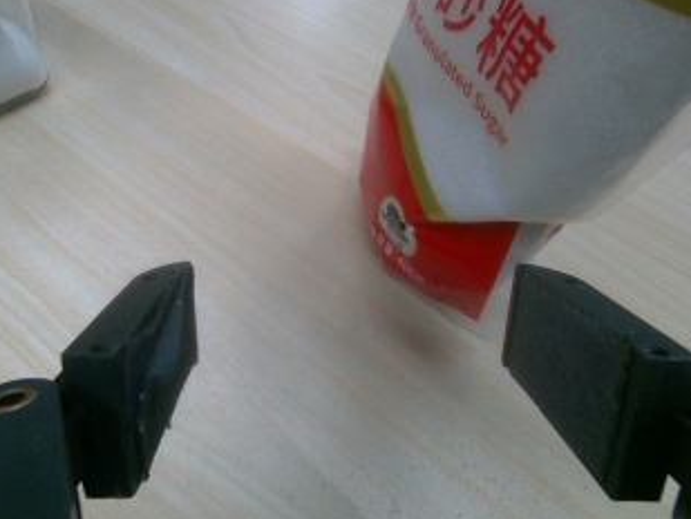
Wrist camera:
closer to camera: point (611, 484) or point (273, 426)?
Point (611, 484).
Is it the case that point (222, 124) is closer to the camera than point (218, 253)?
No.
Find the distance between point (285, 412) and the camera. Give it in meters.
Approx. 0.159 metres.
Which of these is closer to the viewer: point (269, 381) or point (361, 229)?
Point (269, 381).
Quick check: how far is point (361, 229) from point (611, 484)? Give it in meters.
Approx. 0.156 metres.
